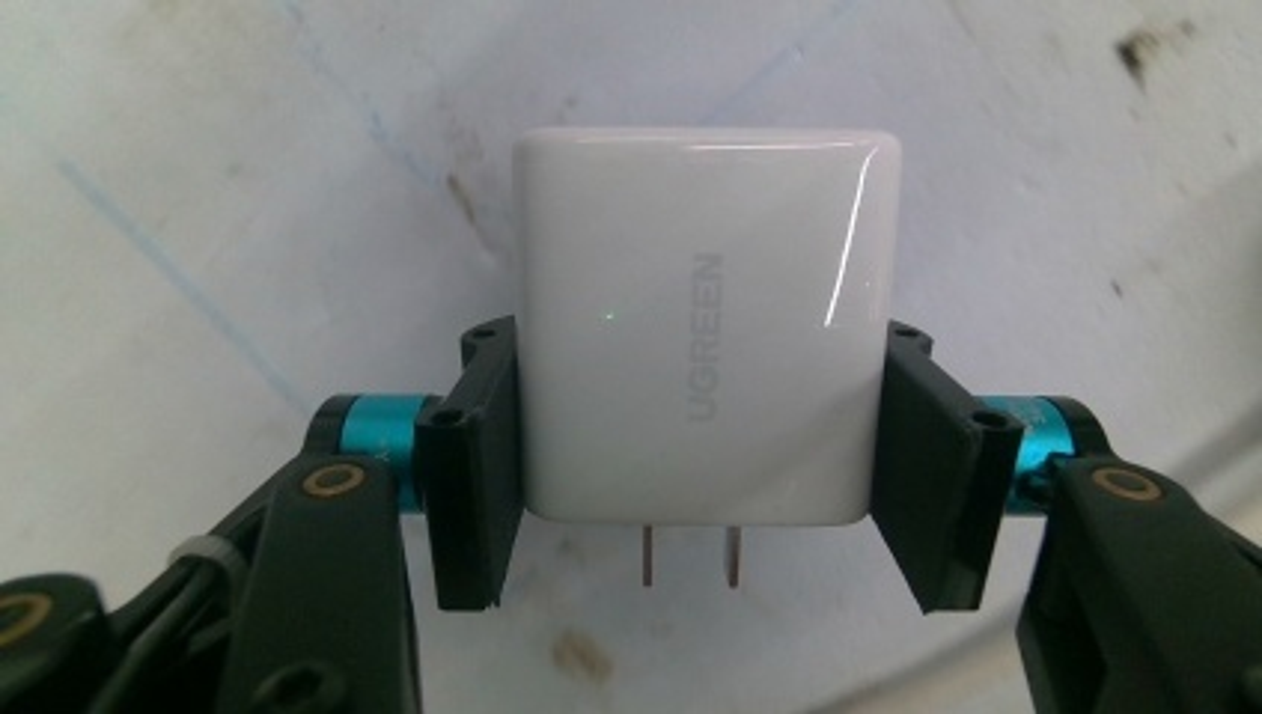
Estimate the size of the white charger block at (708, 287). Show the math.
True size: about 5.3 cm
Edge pixels: (708, 129), (708, 522)
Apparent size = 522 - 129 = 393 px
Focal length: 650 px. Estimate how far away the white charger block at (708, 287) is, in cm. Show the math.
Distance = focal length * true size / apparent size = 650 * 5.3 / 393 = 8.8 cm
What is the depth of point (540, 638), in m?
0.148
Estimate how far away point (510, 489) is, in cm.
8.8
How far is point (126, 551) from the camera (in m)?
0.146
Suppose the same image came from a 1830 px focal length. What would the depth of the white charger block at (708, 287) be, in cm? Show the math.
Distance = focal length * true size / apparent size = 1830 * 5.3 / 393 = 24.7 cm
